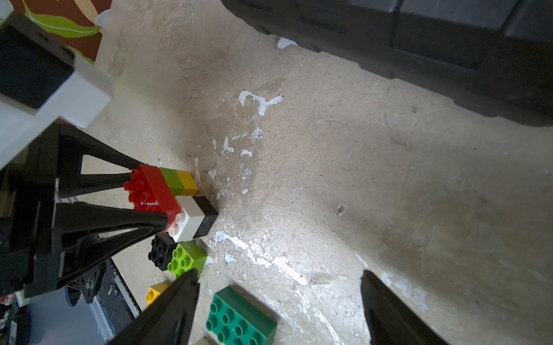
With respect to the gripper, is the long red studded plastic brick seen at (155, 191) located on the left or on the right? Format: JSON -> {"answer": "left"}
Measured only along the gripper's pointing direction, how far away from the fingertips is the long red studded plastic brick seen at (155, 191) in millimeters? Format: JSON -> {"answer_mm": 98}
